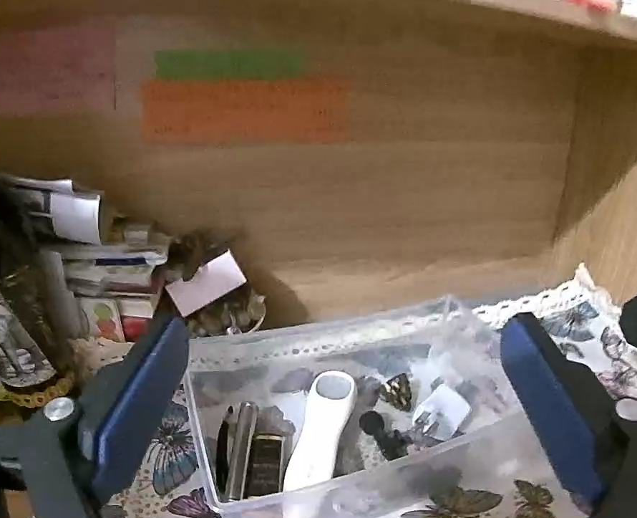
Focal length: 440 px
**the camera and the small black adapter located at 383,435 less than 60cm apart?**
Yes

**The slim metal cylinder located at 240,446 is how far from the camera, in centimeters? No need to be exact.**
32

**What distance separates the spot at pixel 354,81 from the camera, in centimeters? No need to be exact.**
42

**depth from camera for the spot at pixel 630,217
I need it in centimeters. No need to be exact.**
42

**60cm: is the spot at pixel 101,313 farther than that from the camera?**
No

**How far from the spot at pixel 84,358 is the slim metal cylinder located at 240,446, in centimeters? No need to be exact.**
16

